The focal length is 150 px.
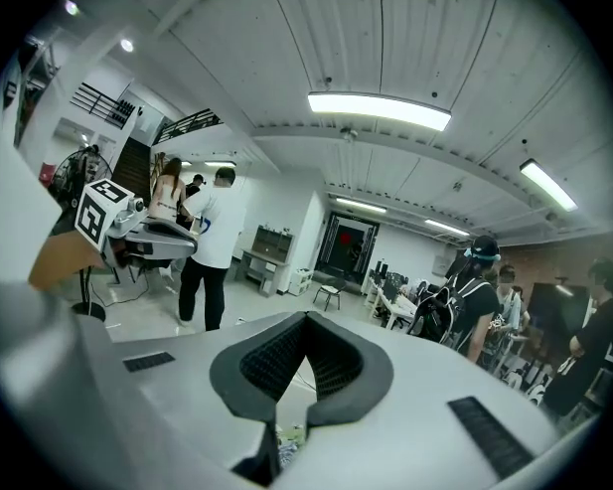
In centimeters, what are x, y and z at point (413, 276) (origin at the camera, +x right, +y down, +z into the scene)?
(353.4, 106.8, 430.4)

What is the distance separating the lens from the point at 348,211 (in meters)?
4.898

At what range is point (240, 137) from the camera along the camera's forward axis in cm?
225.9

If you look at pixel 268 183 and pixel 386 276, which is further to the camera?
pixel 268 183

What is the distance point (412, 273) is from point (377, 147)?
4.288 m

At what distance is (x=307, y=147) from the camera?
250.1 centimetres

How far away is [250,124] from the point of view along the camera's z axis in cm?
209.7

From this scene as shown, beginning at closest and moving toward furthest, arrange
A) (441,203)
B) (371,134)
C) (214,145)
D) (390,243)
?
(371,134), (441,203), (214,145), (390,243)

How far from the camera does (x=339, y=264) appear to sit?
5.075m

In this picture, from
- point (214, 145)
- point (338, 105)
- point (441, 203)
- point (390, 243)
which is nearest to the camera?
point (338, 105)

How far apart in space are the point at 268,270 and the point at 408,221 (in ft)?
13.281

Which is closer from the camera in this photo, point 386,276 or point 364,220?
point 386,276

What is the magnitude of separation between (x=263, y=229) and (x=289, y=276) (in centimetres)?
125.5

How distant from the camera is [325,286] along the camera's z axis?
3339mm

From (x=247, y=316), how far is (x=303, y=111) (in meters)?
3.051

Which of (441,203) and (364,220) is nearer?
(441,203)

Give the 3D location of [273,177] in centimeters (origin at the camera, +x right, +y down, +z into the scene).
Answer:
(-83.2, -171.3, 355.8)

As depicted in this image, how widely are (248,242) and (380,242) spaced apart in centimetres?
404.6

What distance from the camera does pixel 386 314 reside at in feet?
10.646

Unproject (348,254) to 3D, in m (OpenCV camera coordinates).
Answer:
(1.421, 0.342, 5.007)

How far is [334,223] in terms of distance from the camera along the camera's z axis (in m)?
5.142

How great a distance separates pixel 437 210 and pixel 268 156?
421.2 centimetres

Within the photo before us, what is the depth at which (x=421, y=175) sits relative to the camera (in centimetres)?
206.8
